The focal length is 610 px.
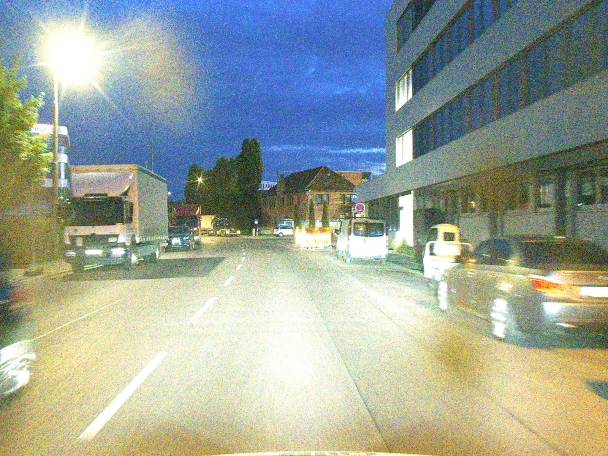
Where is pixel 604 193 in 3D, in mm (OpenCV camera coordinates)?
(8369, -916, 17218)

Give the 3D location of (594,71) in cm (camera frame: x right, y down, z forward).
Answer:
(746, -382, 1584)

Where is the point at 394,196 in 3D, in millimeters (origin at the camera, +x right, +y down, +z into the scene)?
(6047, -2002, 41117)

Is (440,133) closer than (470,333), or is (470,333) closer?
(470,333)

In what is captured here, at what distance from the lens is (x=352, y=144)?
127 ft

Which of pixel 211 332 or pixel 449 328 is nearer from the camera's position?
pixel 211 332

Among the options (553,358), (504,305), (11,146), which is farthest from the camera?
(11,146)

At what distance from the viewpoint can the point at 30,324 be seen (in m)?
5.66

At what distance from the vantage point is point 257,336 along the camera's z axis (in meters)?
8.84

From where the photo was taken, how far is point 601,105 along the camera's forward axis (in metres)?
15.3

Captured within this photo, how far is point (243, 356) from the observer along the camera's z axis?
24.5ft

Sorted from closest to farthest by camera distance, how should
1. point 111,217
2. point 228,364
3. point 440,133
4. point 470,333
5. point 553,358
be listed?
point 228,364
point 553,358
point 470,333
point 111,217
point 440,133

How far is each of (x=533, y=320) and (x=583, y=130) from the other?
9900 millimetres

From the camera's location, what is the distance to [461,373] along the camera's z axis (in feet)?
21.8

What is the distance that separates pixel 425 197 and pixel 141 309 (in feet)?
83.5

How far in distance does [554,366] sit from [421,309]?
200 inches

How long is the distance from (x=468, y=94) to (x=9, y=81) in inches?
766

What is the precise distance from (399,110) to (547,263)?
3260 cm

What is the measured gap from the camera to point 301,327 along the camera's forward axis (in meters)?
9.69

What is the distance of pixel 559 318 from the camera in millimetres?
7141

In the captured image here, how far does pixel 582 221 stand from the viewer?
59.4ft

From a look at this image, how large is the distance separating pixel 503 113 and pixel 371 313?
44.3 feet

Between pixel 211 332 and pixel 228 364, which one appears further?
pixel 211 332
